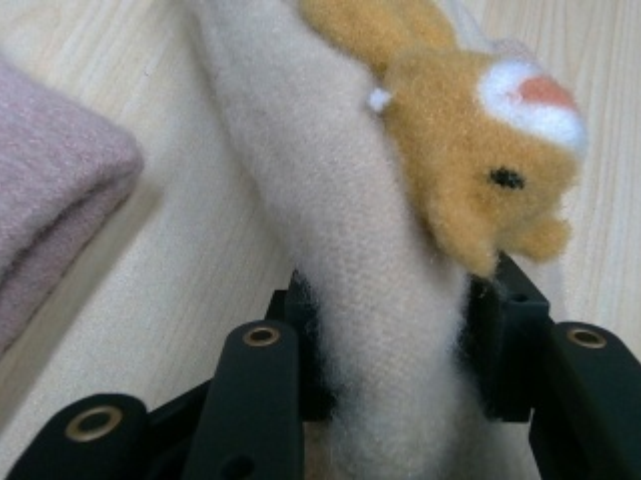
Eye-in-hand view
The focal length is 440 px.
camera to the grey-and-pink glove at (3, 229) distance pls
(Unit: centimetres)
8.8 centimetres
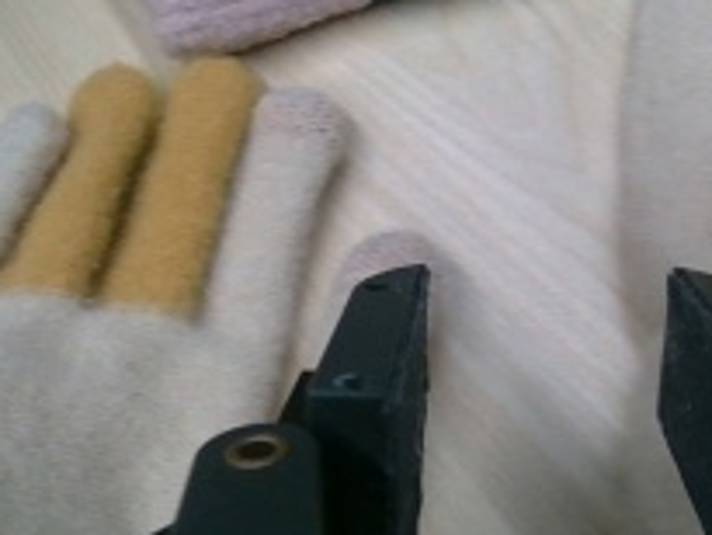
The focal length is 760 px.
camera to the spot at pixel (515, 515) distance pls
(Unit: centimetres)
12.5 centimetres
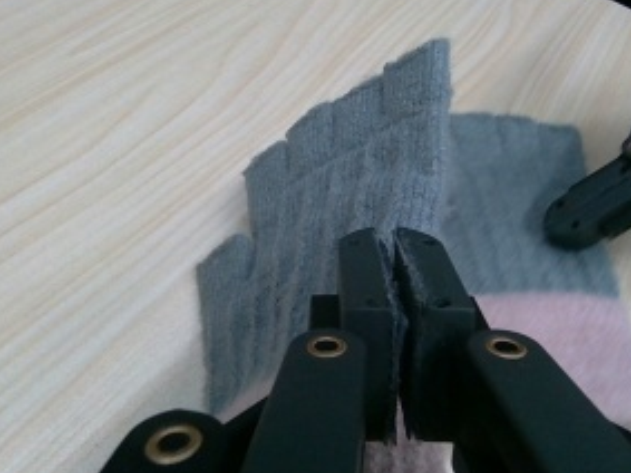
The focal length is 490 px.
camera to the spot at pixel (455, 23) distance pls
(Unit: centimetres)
31.2 centimetres
